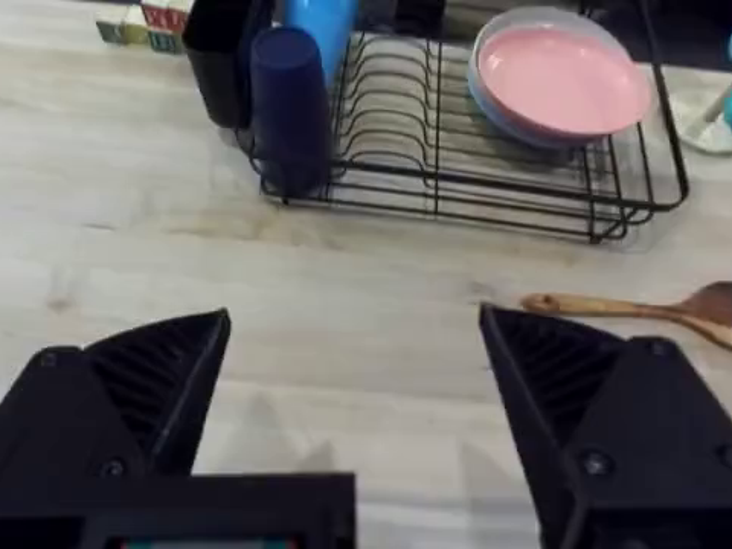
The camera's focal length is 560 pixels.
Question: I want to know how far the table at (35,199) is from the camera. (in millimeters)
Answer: 531 mm

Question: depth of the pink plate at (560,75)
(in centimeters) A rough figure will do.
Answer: 61 cm

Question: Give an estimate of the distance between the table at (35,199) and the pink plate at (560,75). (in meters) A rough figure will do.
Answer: 0.56 m

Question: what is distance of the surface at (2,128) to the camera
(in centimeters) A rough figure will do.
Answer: 57 cm

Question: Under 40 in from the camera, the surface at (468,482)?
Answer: Yes

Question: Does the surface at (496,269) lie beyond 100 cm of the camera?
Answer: No

